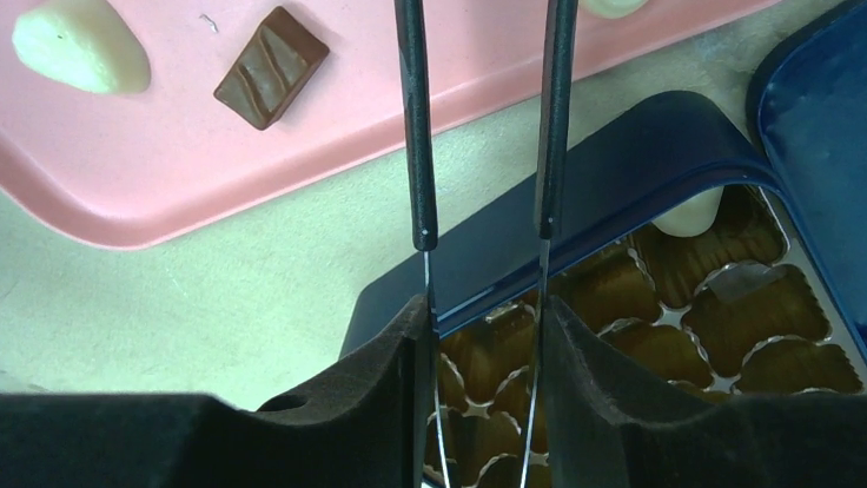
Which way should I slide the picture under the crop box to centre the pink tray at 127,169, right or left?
right
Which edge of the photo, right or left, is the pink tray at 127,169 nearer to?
left
